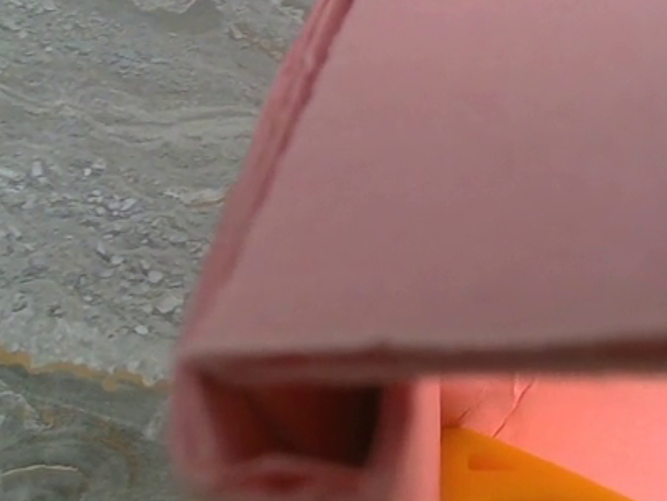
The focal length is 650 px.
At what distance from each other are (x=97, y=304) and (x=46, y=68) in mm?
64

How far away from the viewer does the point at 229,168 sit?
179 mm

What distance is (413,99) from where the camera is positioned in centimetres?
5.3

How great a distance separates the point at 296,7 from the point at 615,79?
6.62 inches

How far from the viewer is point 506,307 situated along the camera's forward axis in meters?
0.039

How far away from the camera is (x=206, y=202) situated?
0.572 ft

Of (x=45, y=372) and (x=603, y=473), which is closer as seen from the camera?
(x=603, y=473)

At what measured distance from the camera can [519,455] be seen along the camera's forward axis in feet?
0.258

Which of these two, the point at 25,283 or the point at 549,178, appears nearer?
the point at 549,178

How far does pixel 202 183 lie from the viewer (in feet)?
0.576

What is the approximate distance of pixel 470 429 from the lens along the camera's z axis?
0.091 meters

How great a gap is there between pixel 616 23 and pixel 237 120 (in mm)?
140

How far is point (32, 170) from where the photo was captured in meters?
0.163

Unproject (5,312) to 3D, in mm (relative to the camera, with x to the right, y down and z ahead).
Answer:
(-73, 14, 152)

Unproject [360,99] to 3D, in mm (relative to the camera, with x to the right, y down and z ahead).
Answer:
(2, -13, 54)

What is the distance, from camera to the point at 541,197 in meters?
0.044

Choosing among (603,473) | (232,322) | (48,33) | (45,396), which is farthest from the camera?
(48,33)

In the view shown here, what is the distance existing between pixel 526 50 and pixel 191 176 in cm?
13.2

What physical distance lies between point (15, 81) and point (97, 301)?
0.060 metres

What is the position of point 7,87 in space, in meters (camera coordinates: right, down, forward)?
(-0.081, -0.041, 0.167)

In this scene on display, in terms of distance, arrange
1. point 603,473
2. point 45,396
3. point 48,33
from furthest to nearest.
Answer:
1. point 48,33
2. point 45,396
3. point 603,473

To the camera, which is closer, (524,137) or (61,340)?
(524,137)

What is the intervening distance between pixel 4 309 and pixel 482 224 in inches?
5.43
